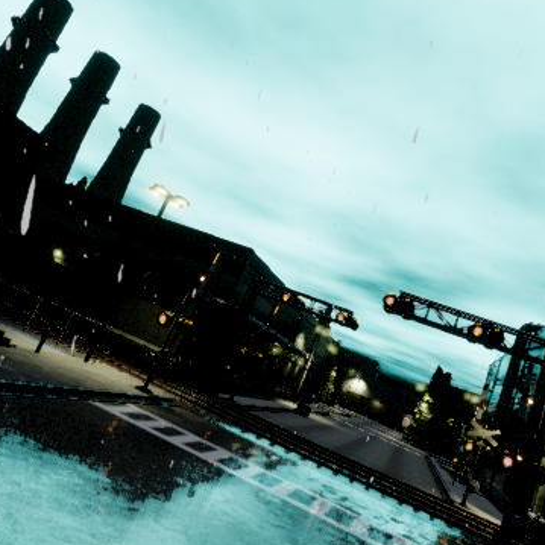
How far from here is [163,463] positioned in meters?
14.6

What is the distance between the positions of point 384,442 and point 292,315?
78.4 feet

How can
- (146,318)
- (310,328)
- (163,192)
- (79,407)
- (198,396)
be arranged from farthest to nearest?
(310,328)
(146,318)
(198,396)
(163,192)
(79,407)

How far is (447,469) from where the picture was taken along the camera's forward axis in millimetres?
56806

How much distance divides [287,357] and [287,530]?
44.8 metres

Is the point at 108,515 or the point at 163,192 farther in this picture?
the point at 163,192

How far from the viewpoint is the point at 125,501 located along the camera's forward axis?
35.3ft

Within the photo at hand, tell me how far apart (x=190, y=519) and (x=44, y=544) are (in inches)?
154

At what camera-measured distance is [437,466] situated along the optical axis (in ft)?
182

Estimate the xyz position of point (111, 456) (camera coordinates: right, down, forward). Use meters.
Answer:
(-4.16, 4.85, 13.42)

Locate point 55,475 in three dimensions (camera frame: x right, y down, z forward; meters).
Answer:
(-4.43, 4.22, 10.67)

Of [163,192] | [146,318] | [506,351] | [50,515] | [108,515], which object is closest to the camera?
[50,515]

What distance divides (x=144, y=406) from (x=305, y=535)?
1111 centimetres

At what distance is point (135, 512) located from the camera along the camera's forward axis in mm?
10423

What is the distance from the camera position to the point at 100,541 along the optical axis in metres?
8.67

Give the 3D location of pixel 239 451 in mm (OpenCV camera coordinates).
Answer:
(-1259, 7416, 20629)

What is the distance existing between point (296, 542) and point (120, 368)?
18105 mm

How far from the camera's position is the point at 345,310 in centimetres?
3313

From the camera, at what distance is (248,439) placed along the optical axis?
24.4 meters

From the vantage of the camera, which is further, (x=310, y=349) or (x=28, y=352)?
(x=310, y=349)

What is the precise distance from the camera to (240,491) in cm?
1497

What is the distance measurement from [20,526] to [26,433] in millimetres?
4848

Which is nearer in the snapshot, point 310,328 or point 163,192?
point 163,192
